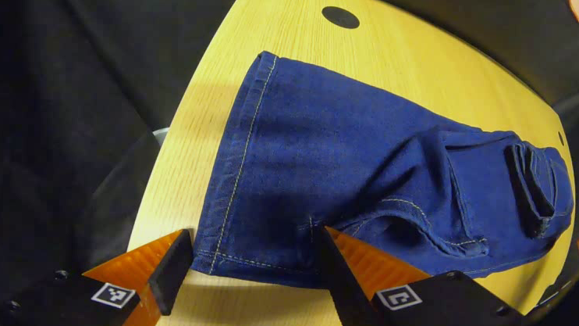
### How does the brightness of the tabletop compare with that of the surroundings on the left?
The tabletop is brightly lit, while the surroundings on the left are very dark.

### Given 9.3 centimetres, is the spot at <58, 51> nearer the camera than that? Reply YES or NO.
NO

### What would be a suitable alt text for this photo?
A gripper with orange-and-black fingers reaches towards a rumpled blue denim item on a pale wooden table.

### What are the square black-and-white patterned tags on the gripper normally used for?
Visual tracking by a camera

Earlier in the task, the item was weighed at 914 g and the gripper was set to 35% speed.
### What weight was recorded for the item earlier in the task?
The recorded weight was 914 g.

